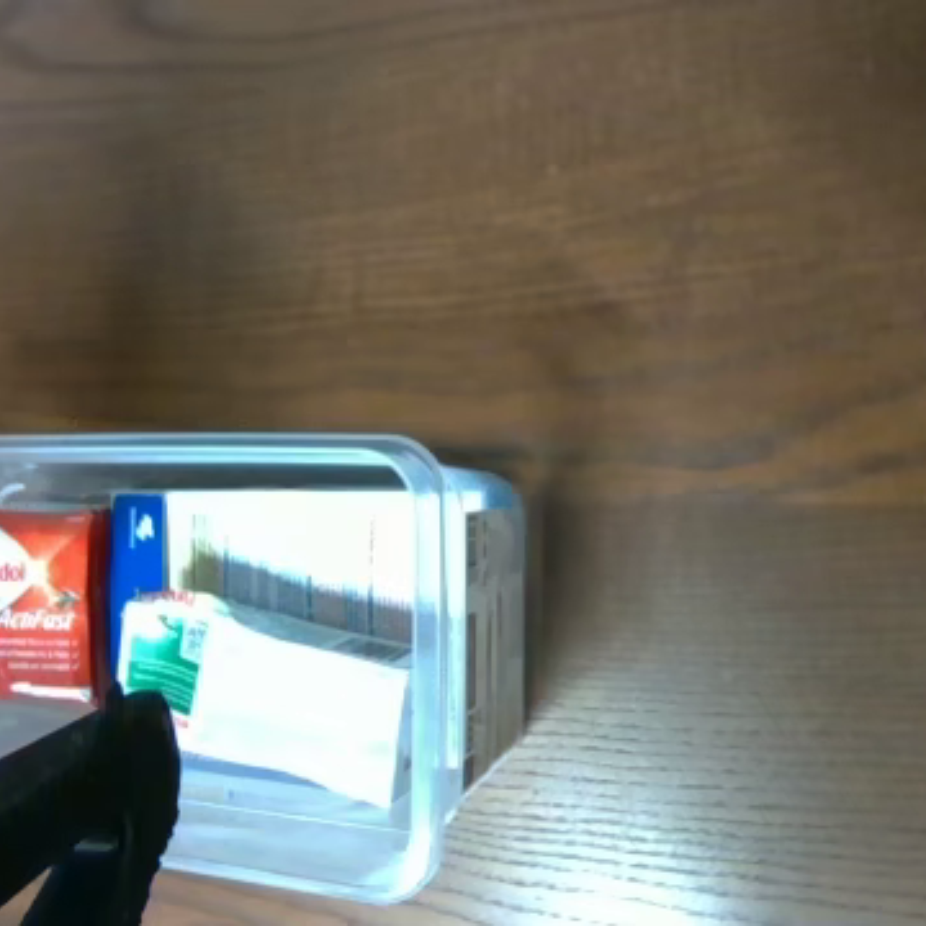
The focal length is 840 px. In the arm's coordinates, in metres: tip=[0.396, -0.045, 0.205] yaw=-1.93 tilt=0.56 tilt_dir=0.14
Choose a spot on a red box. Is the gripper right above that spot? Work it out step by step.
Red box: at (37, 549)
Going straight down, the gripper lands at: (761, 592)
Gap right in the image: about -0.277 m
Gap up in the image: about 0.012 m
Image right, in the arm's axes = (cos(yaw), sin(yaw)) = (cos(-1.93), sin(-1.93)) = (-0.352, -0.936)
Image up, in the arm's axes = (-sin(yaw), cos(yaw)) = (0.936, -0.352)
Move = gap right * image right + gap up * image up = -0.277 * (-0.352, -0.936) + 0.012 * (0.936, -0.352) = (0.109, 0.255) m
Target = tip + move = (0.396, -0.045) + (0.109, 0.255) = (0.505, 0.210) m
Length of the move = sqrt(0.109^2 + 0.255^2) = 0.277 m
Lined up (within 0.02 m)? 0.277 >= 0.02, so no
